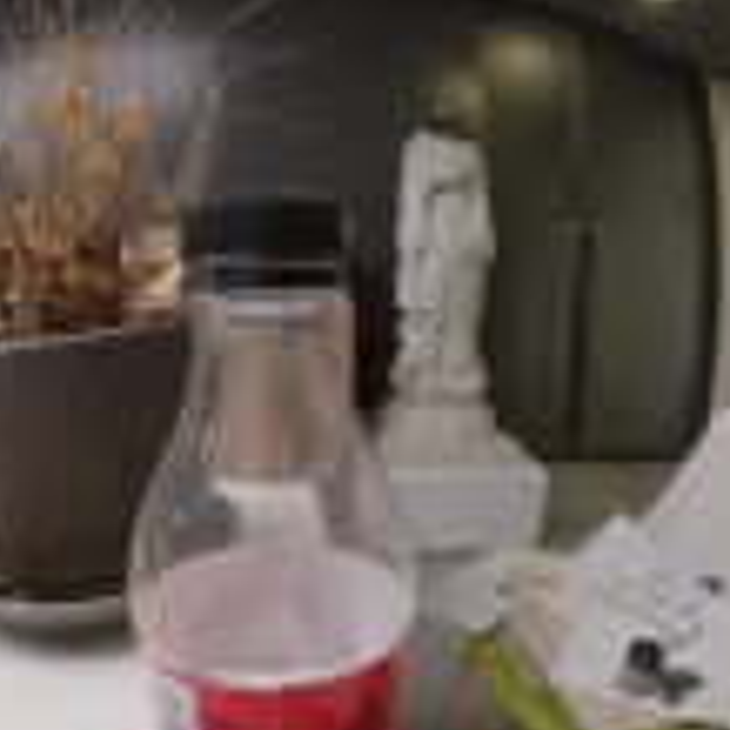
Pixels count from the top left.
**Question:** white statue visible?
**Answer:** Yes.

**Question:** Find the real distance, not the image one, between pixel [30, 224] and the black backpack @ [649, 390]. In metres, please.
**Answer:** This photo doesn't show any black backpack.

